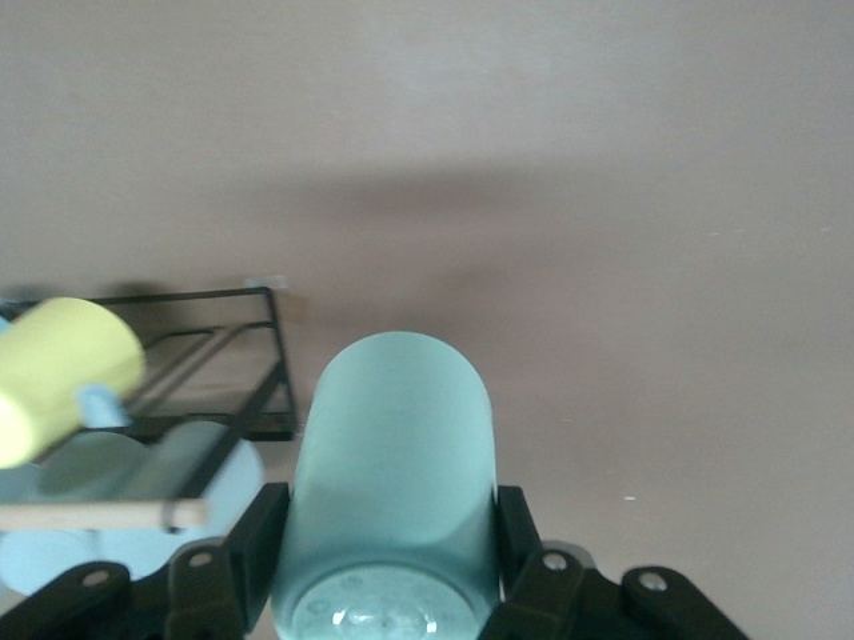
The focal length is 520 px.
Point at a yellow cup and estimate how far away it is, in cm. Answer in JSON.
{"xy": [70, 343], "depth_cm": 28.6}
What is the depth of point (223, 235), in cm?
38.1
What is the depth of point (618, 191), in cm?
35.7
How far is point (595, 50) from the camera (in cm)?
32.5
